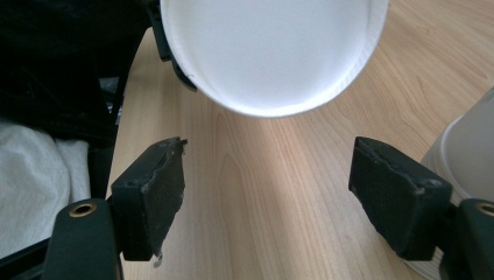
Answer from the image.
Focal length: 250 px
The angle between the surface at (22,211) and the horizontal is 50°.
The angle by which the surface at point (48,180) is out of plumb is 76°.
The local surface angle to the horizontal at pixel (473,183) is 80°.
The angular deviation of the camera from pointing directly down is 38°.
